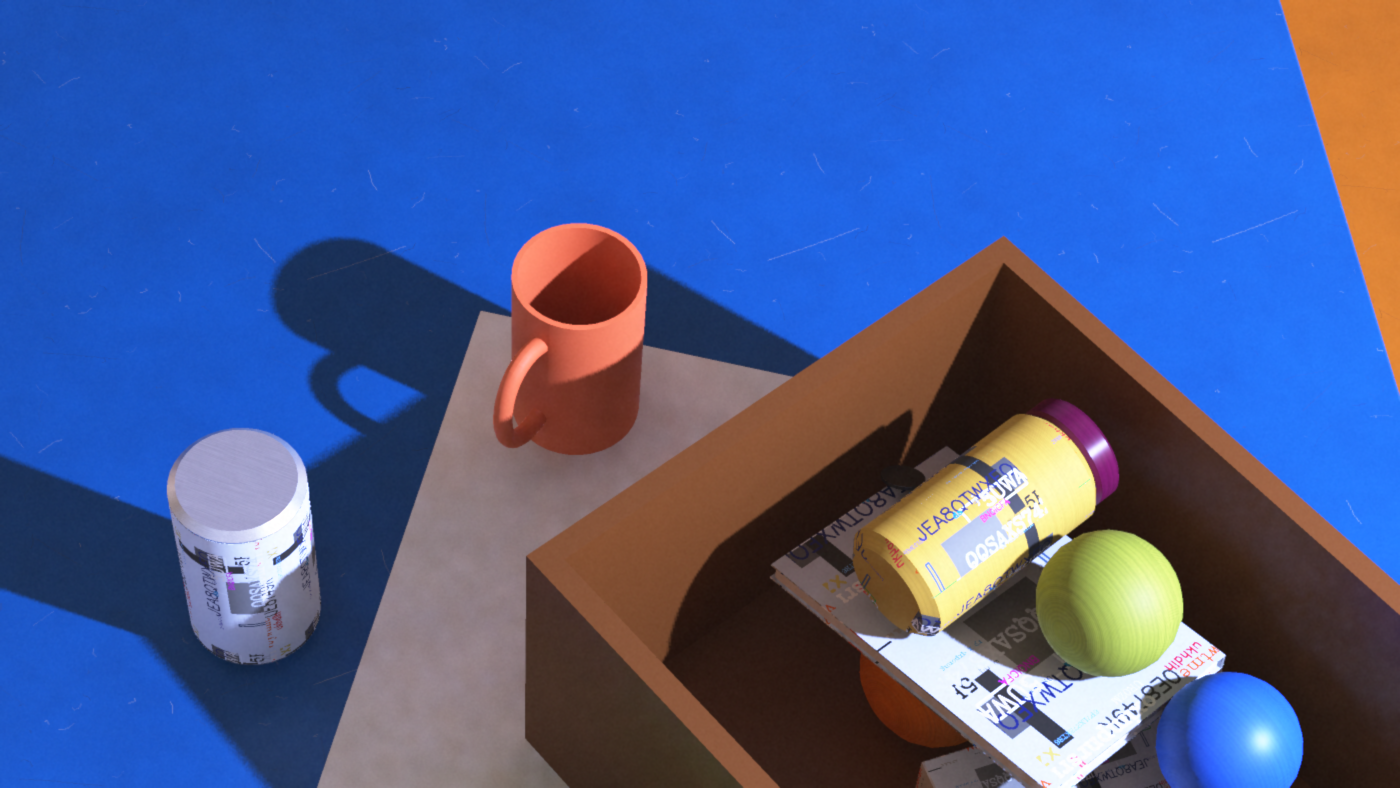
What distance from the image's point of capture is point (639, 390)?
144.9 centimetres

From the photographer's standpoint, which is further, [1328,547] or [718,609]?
[718,609]

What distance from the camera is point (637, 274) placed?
1.39 m

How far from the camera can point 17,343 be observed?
57.85 inches

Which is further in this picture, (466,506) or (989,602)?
(466,506)

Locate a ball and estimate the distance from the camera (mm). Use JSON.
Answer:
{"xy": [1229, 735], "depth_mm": 1217}

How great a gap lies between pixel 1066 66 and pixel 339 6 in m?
0.44

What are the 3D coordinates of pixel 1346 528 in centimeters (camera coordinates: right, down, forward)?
(34.7, 7.2, 144.8)

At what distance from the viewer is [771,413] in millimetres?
1261

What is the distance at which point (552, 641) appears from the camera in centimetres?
123.9

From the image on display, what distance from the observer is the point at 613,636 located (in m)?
1.19

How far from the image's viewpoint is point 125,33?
1.61 meters

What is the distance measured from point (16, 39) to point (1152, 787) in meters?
0.80

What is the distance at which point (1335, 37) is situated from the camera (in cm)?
296.9

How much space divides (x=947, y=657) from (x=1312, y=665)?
0.18m

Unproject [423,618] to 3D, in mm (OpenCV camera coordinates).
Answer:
(-142, 115, 1382)

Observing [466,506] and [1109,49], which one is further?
[1109,49]

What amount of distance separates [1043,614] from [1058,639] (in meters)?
0.01

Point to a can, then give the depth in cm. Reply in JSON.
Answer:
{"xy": [245, 545], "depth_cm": 126.7}
